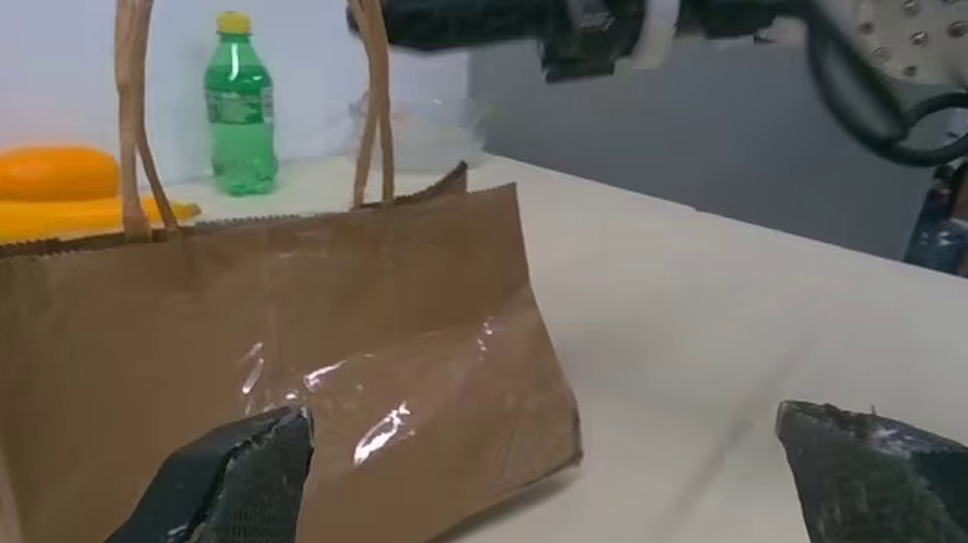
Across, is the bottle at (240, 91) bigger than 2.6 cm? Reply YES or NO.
YES
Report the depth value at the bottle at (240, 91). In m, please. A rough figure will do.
0.64 m
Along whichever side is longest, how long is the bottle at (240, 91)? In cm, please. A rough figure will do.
16 cm
